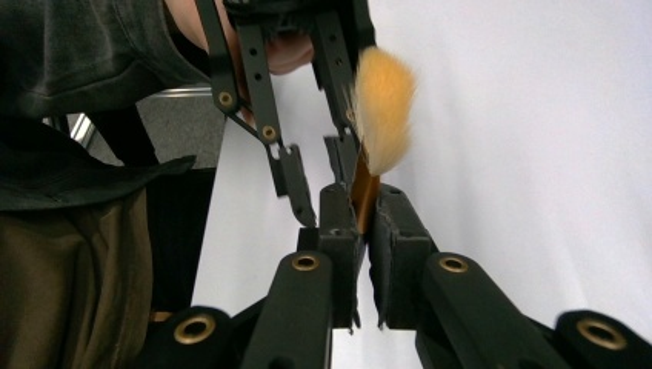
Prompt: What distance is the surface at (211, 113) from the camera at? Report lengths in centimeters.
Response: Somewhere near 120.1 centimeters.

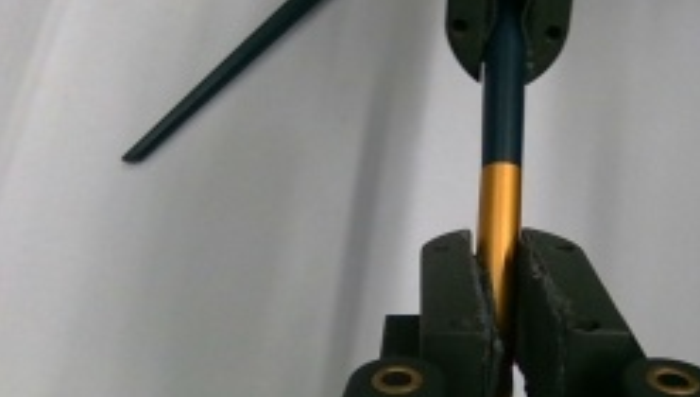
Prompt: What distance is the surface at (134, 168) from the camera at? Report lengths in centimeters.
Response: Somewhere near 23.2 centimeters.

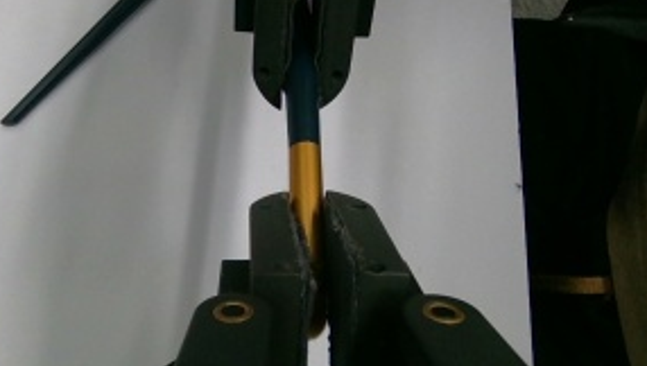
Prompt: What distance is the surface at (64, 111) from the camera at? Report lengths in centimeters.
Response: Somewhere near 20.8 centimeters.

